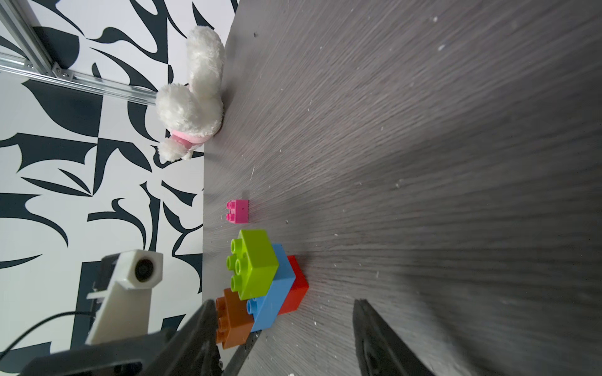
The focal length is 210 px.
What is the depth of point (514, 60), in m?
0.07
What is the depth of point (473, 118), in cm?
8.2
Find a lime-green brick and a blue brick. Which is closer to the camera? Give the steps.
Lime-green brick: pixel (251, 261), depth ≈ 12.9 cm
Blue brick: pixel (262, 307), depth ≈ 15.2 cm
Compare the depths: 12.9 < 15.2
Closer to the camera: lime-green brick
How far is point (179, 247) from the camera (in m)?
0.66
